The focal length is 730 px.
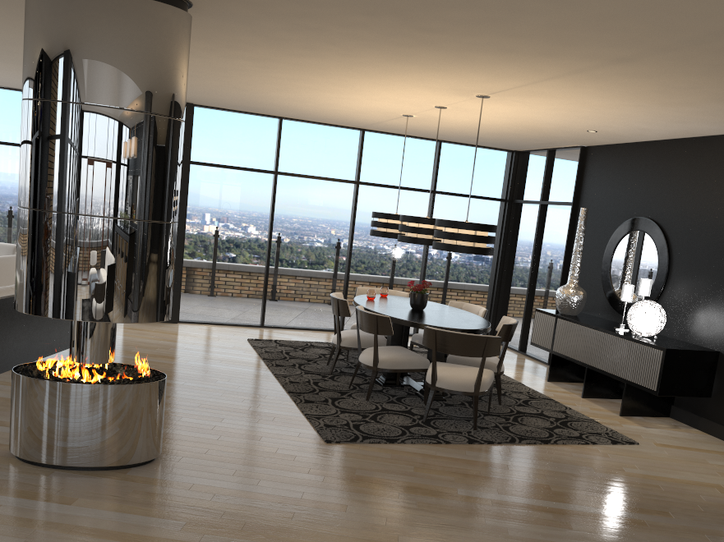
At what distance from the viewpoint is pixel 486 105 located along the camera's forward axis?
22.0 feet

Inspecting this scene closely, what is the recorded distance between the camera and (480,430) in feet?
19.1

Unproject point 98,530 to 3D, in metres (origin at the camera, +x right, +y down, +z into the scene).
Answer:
(-1.29, 1.27, 3.45)

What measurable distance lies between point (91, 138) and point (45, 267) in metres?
0.76

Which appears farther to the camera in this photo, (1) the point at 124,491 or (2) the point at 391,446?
(2) the point at 391,446

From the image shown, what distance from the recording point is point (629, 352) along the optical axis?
270 inches

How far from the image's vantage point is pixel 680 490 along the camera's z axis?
4.96 metres

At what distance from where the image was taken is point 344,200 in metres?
9.78

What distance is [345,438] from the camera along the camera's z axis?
17.2 ft

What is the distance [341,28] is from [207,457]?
2796 mm

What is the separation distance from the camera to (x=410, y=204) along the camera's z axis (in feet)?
33.0

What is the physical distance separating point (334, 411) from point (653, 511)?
2536 millimetres

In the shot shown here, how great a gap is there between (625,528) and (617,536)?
0.16 meters

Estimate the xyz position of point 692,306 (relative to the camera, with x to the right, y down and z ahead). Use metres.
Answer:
(3.18, 0.35, 6.98)

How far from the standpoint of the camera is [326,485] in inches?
171

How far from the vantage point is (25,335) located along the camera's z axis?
572 centimetres

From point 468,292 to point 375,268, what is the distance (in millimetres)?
1458

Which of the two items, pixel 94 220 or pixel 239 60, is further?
pixel 239 60

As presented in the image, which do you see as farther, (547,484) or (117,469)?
(547,484)

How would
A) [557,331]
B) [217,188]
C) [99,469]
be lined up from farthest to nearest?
[217,188]
[557,331]
[99,469]

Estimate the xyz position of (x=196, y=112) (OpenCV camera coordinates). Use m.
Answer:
(-2.04, -1.95, 9.14)

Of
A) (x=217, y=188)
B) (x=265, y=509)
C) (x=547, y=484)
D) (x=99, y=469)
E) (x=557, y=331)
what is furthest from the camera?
(x=217, y=188)

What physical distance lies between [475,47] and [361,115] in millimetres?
3905
